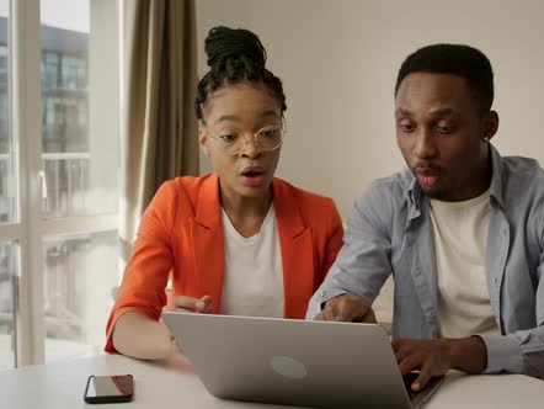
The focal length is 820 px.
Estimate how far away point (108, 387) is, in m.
1.274
